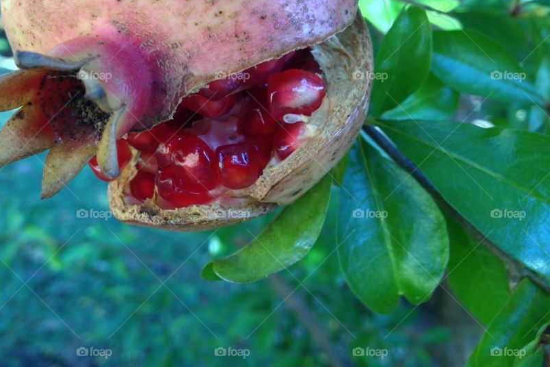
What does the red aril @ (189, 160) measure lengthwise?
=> Maybe 14 millimetres.
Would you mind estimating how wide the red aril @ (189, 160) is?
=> 9 millimetres wide.
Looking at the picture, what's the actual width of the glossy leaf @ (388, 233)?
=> Close to 25 millimetres.
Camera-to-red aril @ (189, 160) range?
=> Maybe 184 millimetres.
